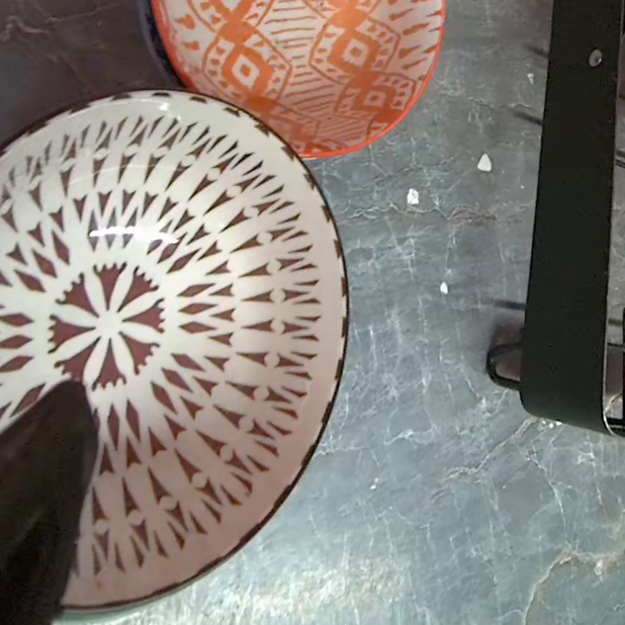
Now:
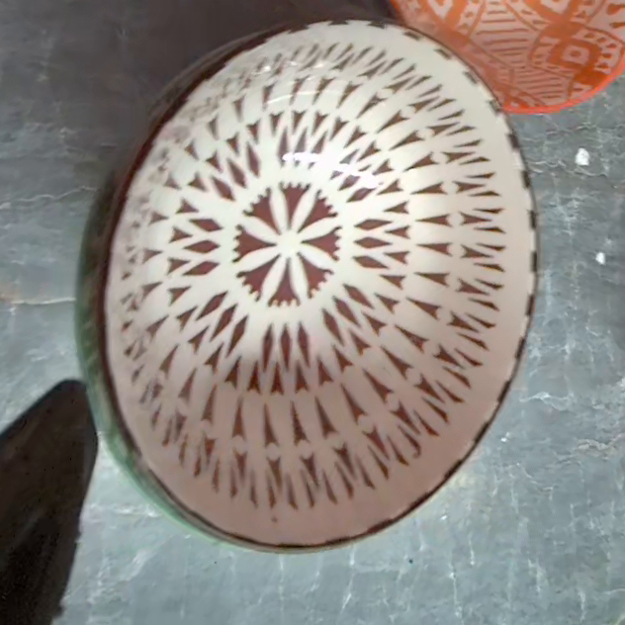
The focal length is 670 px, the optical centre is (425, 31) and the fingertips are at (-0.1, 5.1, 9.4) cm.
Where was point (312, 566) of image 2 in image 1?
out of view
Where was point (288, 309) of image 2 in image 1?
[114, 389]
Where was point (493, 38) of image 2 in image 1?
[301, 97]
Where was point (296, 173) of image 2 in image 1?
[109, 254]
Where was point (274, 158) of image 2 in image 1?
[84, 243]
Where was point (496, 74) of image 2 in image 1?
[303, 128]
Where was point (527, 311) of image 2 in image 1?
[342, 333]
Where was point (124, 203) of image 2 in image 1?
out of view
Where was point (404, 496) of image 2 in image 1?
[236, 533]
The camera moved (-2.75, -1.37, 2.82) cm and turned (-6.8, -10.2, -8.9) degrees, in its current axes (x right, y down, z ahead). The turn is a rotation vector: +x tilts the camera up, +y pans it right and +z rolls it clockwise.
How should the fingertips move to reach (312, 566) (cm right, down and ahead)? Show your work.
Match in image 1: out of view, so can't triangulate
Depth ~ 24.2 cm
Right of the camera ~ -4.1 cm
Down from the camera ~ 18.1 cm
From the fingertips = (right, down, depth) - fingertips = (-4.1, 18.1, 24.2) - (-0.1, 5.1, 9.4) = (-4.0, 13.0, 14.8) cm
Would closing now pinch that exact spot? no
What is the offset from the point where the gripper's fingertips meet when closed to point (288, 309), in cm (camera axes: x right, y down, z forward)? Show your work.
Match in image 1: (114, 389)
Lens distortion: small
Without the rotation = (114, 389) rotated by (6.8, 10.2, 8.9) degrees = (221, 236)
Disparity in y = 236 - 309 = -73 px
Pixels from centre = 236 - 31 = 205 px
Depth = (focal length * move down - pixels from centre * move ahead) / disparity = (670 * (-1.37) - 205 * 2.82) / (-73) = (-917.9 - 578.1) / (-73) = -1496 / (-73) = 20.5 cm
Right of the camera ~ -4.2 cm
Down from the camera ~ 7.9 cm
From the fingertips = (right, down, depth) - fingertips = (-4.2, 7.9, 20.5) - (-0.1, 5.1, 9.4) = (-4.1, 2.8, 11.1) cm
Would closing now pinch that exact spot? no
